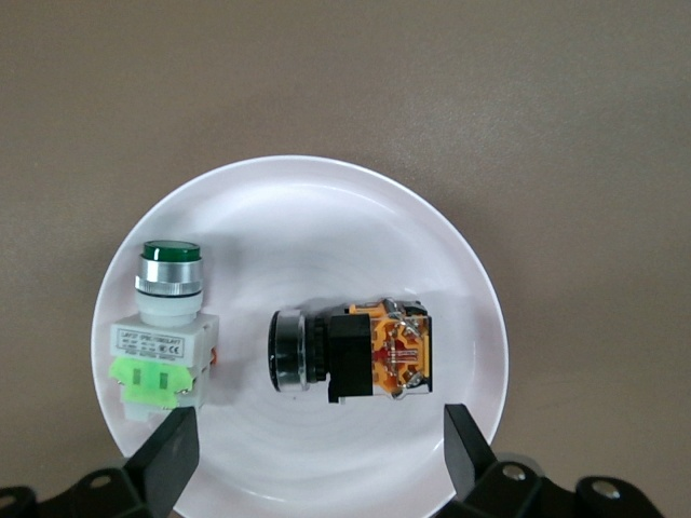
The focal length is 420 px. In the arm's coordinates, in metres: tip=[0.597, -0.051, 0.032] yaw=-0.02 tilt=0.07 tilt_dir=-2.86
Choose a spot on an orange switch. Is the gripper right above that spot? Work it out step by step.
Orange switch: pixel (352, 352)
Where the gripper would land: (323, 401)
Offset right in the picture ≈ 0.013 m
Offset up in the picture ≈ 0.021 m
Picture right, in the arm's axes = (cos(yaw), sin(yaw)) = (cos(-0.02), sin(-0.02)) = (1.000, -0.020)
Picture up, in the arm's axes = (-sin(yaw), cos(yaw)) = (0.020, 1.000)
Move = offset right · picture right + offset up · picture up = 0.013 · (1.000, -0.020) + 0.021 · (0.020, 1.000) = (0.013, 0.021) m
Goal = tip + move = (0.597, -0.051) + (0.013, 0.021) = (0.610, -0.030) m
Distance to move = √(0.013² + 0.021²) = 0.025 m
Lined up (within 0.02 m)? 0.025 ≥ 0.02, so no
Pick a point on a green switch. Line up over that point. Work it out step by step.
Green switch: pixel (162, 329)
Where the gripper would land: (323, 401)
Offset right in the picture ≈ -0.067 m
Offset up in the picture ≈ 0.030 m
Picture right, in the arm's axes = (cos(yaw), sin(yaw)) = (cos(-0.02), sin(-0.02)) = (1.000, -0.020)
Picture up, in the arm's axes = (-sin(yaw), cos(yaw)) = (0.020, 1.000)
Move = offset right · picture right + offset up · picture up = -0.067 · (1.000, -0.020) + 0.030 · (0.020, 1.000) = (-0.066, 0.031) m
Goal = tip + move = (0.597, -0.051) + (-0.066, 0.031) = (0.531, -0.020) m
Distance to move = √((-0.066)² + 0.031²) = 0.073 m
Lined up before the move (within 0.02 m)? 0.073 ≥ 0.02, so no
